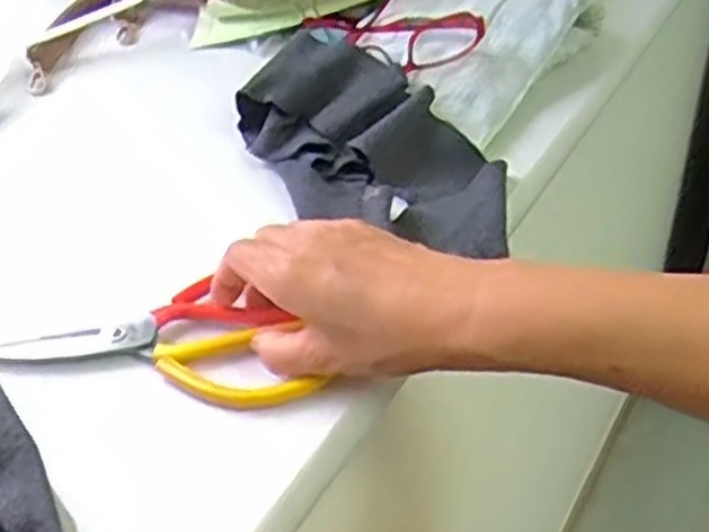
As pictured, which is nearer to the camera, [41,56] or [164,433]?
[164,433]

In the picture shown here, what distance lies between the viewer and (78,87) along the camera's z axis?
72.9 cm

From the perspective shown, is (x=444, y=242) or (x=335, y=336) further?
(x=444, y=242)

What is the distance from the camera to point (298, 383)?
42.3cm

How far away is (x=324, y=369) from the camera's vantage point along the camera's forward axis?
415 mm

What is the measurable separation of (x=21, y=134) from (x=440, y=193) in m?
0.356

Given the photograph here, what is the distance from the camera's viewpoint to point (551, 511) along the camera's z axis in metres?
1.365

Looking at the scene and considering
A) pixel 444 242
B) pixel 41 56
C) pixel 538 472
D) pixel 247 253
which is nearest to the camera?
pixel 247 253

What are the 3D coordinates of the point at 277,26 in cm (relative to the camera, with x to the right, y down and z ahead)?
(-6.5, -20.3, 73.1)

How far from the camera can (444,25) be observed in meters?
0.634

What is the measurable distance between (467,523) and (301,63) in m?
0.995

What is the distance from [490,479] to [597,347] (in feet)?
3.413

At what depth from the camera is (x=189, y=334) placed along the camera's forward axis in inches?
18.23

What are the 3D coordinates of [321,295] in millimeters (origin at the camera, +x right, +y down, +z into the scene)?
(-15, 14, 399)

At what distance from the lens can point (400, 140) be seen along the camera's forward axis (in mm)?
564

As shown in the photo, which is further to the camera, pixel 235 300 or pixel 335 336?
pixel 235 300

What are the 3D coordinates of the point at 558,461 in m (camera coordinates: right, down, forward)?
(0.304, 0.291, 1.294)

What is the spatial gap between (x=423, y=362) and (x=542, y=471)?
0.992 m

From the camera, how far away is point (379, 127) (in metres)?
0.561

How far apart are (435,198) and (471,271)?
167 mm

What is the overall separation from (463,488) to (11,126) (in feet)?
3.069

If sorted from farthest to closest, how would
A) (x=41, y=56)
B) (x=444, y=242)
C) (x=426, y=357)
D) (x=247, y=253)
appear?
(x=41, y=56), (x=444, y=242), (x=247, y=253), (x=426, y=357)

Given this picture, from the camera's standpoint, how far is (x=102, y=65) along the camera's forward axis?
2.468ft
